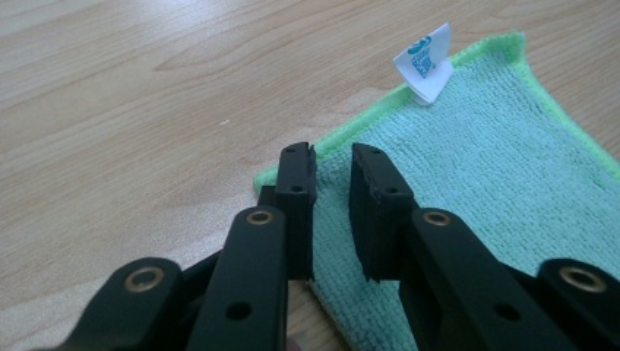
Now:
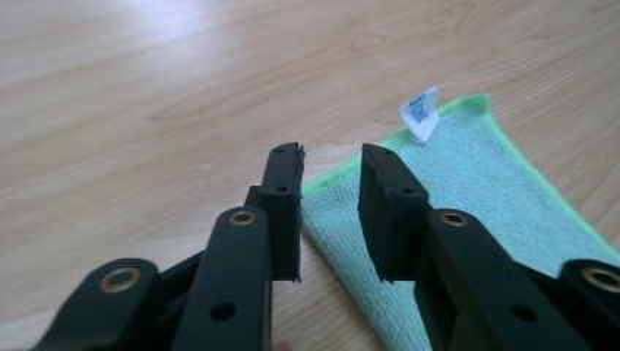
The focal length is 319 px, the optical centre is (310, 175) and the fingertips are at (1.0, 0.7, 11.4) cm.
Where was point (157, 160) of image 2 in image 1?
[167, 116]
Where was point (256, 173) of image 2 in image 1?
[284, 126]
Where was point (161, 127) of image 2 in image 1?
[170, 79]
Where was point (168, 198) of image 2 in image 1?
[183, 159]
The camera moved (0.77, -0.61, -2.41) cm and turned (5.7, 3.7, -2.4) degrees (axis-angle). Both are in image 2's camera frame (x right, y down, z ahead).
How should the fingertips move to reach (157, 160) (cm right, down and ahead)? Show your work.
In image 1: (167, 116)
Lens distortion: small
Without the rotation = (167, 116) rotated by (-5.7, -3.7, 2.4) degrees = (146, 141)
Parallax in y = 141 − 160 = -19 px
Pixels from centre = 141 − 175 = -34 px
Depth = (focal length × move down − pixels from centre × move ahead) / parallax = (319 × (-0.61) − (-34) × (-2.41)) / (-19) = (-194.59 − 81.94) / (-19) = -276.53 / (-19) = 14.6 cm
Right of the camera = (x − centre x) × depth / focal length = (157 − 310) × 14.6 / 319 = -7.0 cm
Down from the camera = (y − centre y) × depth / focal length = (160 − 175) × 14.6 / 319 = -0.7 cm
From the fingertips = (right, down, depth) − fingertips = (-7.0, -0.7, 14.6) − (1.0, 0.7, 11.4) = (-8.0, -1.4, 3.2) cm
Between the fingers? no
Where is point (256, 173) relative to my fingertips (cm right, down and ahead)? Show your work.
In image 1: (284, 126)
Lens distortion: small
Without the rotation = (284, 126) rotated by (-5.7, -3.7, 2.4) degrees = (265, 156)
Parallax in y = 156 − 173 = -17 px
Pixels from centre = 156 − 175 = -19 px
Depth = (focal length × move down − pixels from centre × move ahead) / parallax = (319 × (-0.61) − (-19) × (-2.41)) / (-17) = (-194.59 − 45.79) / (-17) = -240.38 / (-17) = 14.1 cm
Right of the camera = (x − centre x) × depth / focal length = (256 − 310) × 14.1 / 319 = -2.4 cm
Down from the camera = (y − centre y) × depth / focal length = (173 − 175) × 14.1 / 319 = -0.1 cm
From the fingertips = (right, down, depth) − fingertips = (-2.4, -0.1, 14.1) − (1.0, 0.7, 11.4) = (-3.4, -0.8, 2.7) cm
Between the fingers? no
